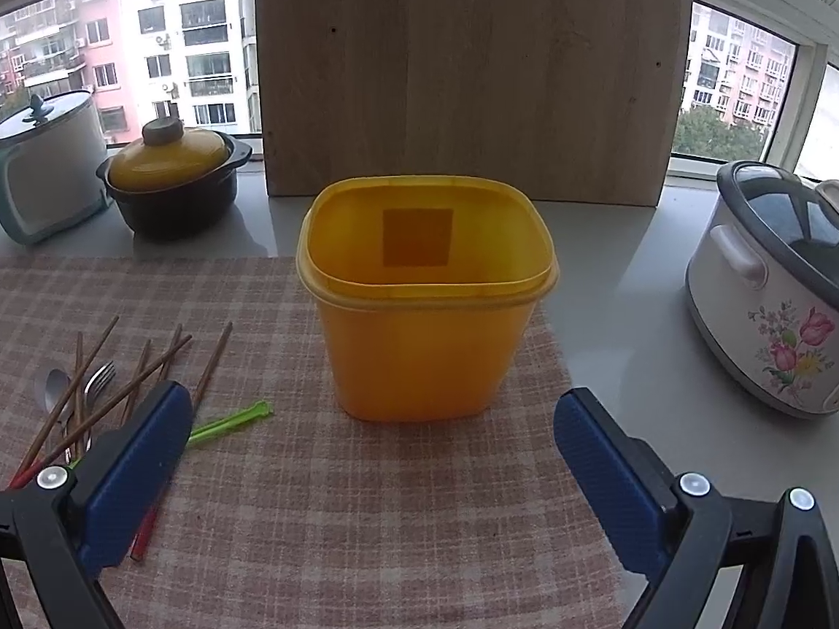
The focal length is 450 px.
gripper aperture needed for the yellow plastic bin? 113 mm
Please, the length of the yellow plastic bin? 170 mm
